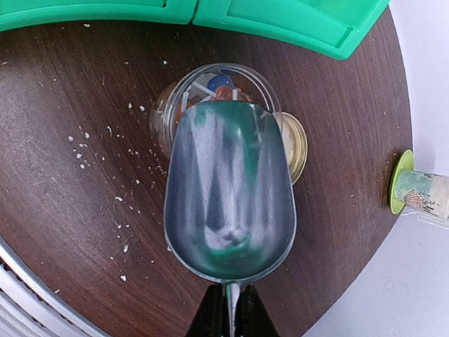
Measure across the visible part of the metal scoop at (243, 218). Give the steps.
Real size ≈ 5.5 cm
Endpoints: (164, 218), (295, 218)
Apparent size = 295 − 164 = 131 px
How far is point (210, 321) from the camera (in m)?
0.064
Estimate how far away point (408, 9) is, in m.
0.325
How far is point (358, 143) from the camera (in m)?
0.336
